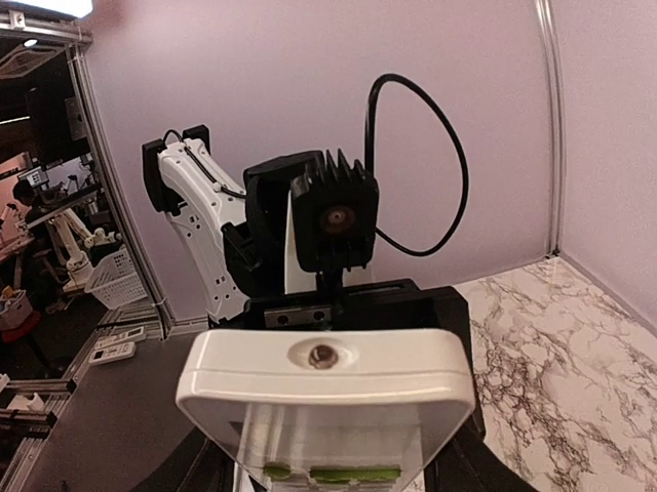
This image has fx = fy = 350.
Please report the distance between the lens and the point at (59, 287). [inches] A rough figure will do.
107 inches.
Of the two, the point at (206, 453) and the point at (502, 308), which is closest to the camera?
The point at (206, 453).
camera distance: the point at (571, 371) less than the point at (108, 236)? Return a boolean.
True
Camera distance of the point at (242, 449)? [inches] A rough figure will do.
3 inches.
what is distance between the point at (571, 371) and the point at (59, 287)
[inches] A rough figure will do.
145 inches.
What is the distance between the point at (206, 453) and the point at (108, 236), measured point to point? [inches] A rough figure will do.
51 inches.
